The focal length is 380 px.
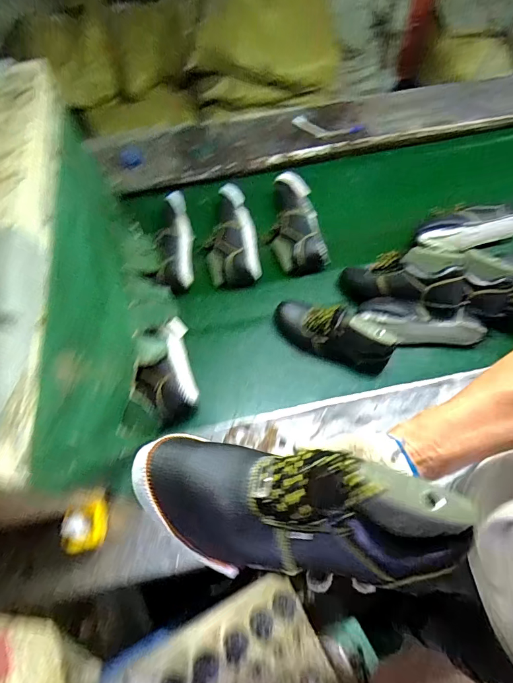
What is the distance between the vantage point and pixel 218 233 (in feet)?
3.18

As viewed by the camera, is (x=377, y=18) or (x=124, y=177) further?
(x=377, y=18)

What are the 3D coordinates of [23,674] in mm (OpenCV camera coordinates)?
(-381, 543, 623)

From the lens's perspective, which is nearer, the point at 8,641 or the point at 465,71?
the point at 8,641

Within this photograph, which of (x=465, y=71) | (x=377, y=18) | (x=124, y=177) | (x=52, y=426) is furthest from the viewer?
(x=465, y=71)

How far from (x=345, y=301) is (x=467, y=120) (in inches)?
29.55

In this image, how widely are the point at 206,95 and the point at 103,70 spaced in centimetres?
46.2

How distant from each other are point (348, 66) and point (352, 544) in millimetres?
2075

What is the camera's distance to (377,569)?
33.8cm

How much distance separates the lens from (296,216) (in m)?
0.98

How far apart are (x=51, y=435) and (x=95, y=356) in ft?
0.64

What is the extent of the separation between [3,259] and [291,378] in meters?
0.60

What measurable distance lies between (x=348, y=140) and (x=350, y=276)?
48.1cm

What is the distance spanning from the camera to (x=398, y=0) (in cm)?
159.3

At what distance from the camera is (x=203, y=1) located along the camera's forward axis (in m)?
1.85

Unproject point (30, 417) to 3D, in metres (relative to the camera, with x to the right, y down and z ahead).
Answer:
(-0.302, 0.101, 0.501)

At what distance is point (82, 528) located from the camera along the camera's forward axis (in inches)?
25.04

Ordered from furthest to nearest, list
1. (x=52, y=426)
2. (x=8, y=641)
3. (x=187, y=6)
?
(x=187, y=6) → (x=8, y=641) → (x=52, y=426)

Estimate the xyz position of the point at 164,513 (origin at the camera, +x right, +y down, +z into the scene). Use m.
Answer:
(-0.089, 0.165, 0.365)

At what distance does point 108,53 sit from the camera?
158.7cm

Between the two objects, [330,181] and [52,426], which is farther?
[330,181]

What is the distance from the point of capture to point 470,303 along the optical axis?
86.0 centimetres

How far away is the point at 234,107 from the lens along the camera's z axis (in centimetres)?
178.0
